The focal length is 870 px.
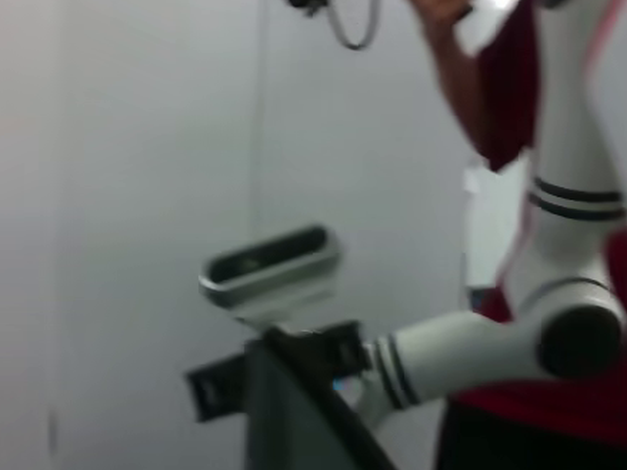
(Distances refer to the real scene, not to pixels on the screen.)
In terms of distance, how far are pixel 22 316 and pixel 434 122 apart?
19.67 inches

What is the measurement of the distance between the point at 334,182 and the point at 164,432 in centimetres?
32.7

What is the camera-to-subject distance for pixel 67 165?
0.848 metres

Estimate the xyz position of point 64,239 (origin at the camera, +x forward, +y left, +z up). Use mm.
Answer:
(848, 245, -4)

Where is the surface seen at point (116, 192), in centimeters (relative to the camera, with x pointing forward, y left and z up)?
(86.4, 19.7, 4.3)

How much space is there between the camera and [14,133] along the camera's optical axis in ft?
2.718

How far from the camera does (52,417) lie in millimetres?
849

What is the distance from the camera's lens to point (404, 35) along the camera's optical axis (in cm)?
98.6

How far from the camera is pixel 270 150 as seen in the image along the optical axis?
3.039ft

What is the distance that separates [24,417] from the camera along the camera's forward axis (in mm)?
839

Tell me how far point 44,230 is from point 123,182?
9.1 centimetres

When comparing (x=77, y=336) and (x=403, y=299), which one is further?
(x=403, y=299)

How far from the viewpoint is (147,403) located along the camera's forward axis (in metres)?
0.884

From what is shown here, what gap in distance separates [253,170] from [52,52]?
0.231 m

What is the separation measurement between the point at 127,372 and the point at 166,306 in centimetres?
7.8

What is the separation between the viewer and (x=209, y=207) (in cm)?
89.8

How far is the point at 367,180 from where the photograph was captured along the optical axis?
38.60 inches

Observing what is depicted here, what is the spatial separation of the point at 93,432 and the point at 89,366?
6.8cm

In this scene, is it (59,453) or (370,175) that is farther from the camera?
(370,175)

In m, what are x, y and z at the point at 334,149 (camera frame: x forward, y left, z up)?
(0.964, -0.023, 0.094)
